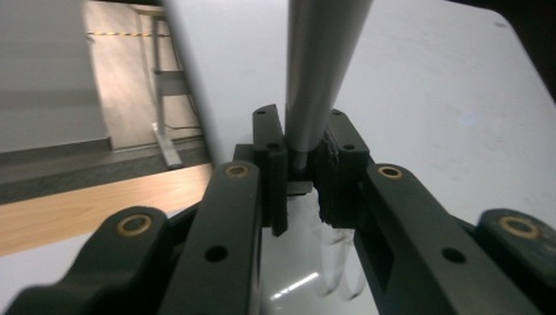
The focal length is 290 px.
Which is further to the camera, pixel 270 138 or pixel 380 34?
pixel 380 34

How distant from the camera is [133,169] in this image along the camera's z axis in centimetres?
127.3

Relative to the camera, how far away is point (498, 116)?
23.8 cm

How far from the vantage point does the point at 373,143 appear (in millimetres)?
154

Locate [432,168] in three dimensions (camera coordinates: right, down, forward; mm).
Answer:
(93, 7, 171)

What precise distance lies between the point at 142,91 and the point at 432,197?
2120 mm

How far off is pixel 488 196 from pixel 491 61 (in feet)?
0.508

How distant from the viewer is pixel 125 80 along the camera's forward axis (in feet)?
6.499

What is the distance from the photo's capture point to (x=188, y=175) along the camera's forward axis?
1.238 feet

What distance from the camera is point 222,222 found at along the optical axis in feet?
0.200

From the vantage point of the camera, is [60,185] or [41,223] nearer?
[41,223]

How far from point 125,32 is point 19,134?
2142mm

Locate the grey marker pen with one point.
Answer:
(321, 72)

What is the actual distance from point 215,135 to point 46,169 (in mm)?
1417

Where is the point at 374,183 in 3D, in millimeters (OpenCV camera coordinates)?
(25, 7, 75)

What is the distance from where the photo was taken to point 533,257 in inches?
2.14

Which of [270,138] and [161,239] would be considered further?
[270,138]

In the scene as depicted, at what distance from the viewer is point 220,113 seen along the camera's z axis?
0.382 ft
